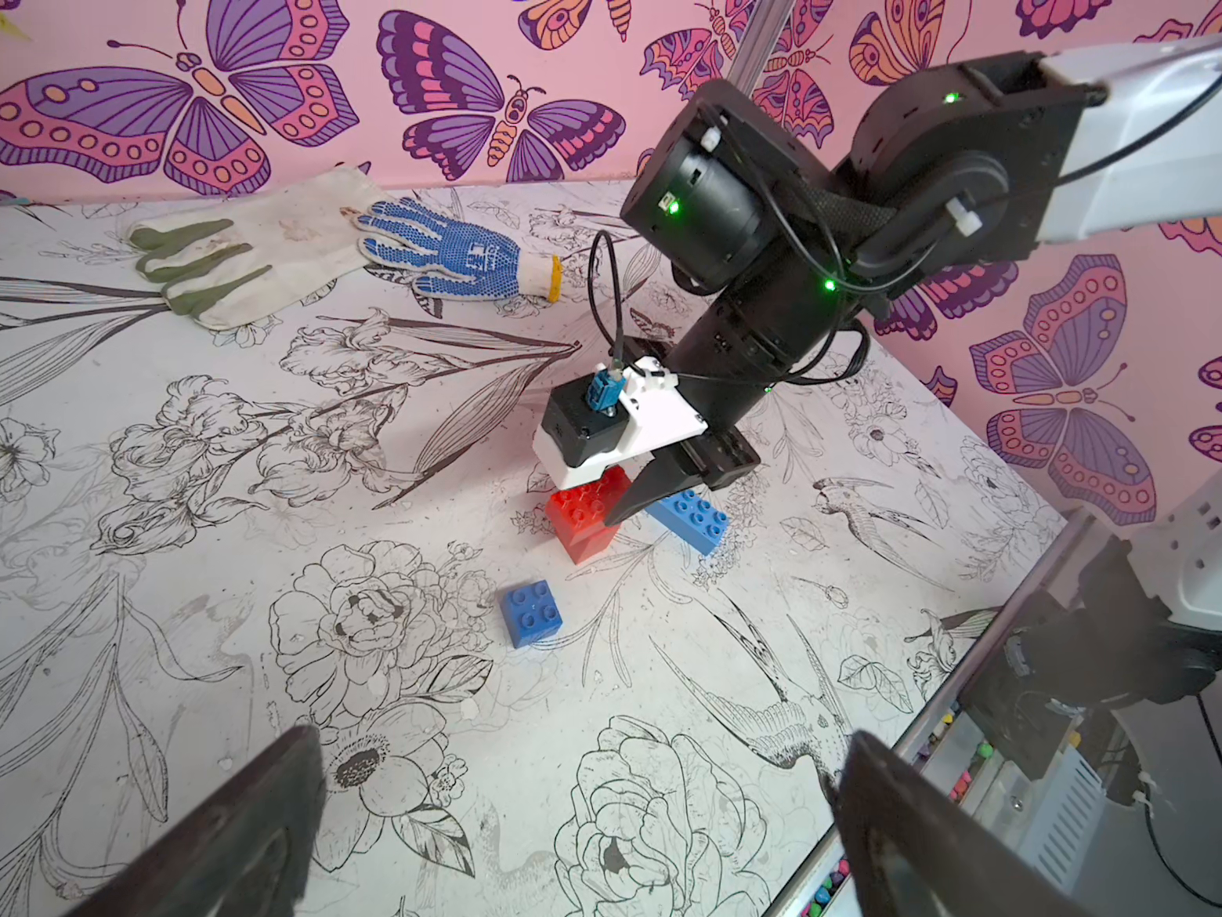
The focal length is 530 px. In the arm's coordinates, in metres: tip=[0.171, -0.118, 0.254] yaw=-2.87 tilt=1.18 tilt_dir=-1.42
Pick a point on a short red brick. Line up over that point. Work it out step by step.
Short red brick: pixel (582, 539)
Where the gripper would land: (457, 873)
Offset right in the image ≈ 0.056 m
Offset up in the image ≈ 0.180 m
Image right, in the arm's axes = (cos(yaw), sin(yaw)) = (cos(-2.87), sin(-2.87)) = (-0.963, -0.268)
Image up, in the arm's axes = (-sin(yaw), cos(yaw)) = (0.268, -0.963)
Move = offset right * image right + offset up * image up = 0.056 * (-0.963, -0.268) + 0.180 * (0.268, -0.963) = (-0.006, -0.188) m
Goal = tip + move = (0.171, -0.118) + (-0.006, -0.188) = (0.165, -0.306) m
Length of the move = sqrt((-0.006)^2 + (-0.188)^2) = 0.188 m
Lined up before moving (within 0.02 m)? 0.188 >= 0.02, so no
